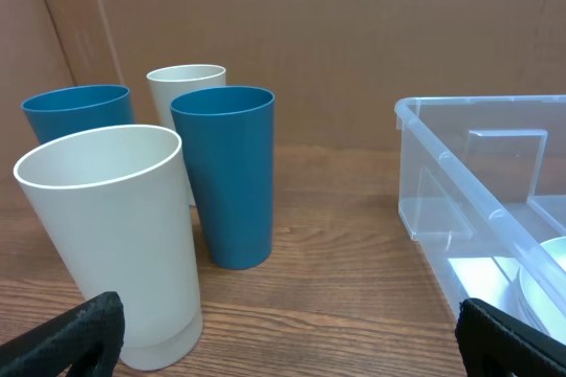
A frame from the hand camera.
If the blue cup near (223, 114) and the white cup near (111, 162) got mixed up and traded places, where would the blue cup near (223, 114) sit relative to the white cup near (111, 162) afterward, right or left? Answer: left
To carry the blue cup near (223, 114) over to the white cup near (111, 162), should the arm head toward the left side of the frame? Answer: yes
